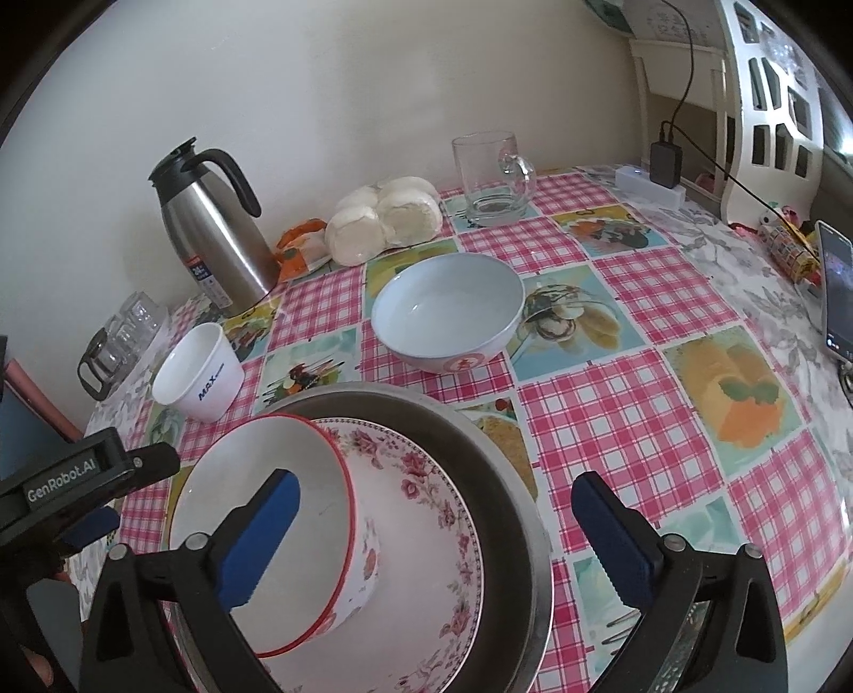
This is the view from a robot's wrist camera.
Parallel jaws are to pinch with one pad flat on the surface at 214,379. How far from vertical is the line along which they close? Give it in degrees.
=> about 78°
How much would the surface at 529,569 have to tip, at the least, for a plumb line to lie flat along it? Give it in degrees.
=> about 77°
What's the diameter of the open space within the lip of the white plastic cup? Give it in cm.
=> about 10.6 centimeters
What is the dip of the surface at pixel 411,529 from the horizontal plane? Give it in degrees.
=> about 7°
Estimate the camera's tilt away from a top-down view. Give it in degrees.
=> about 45°
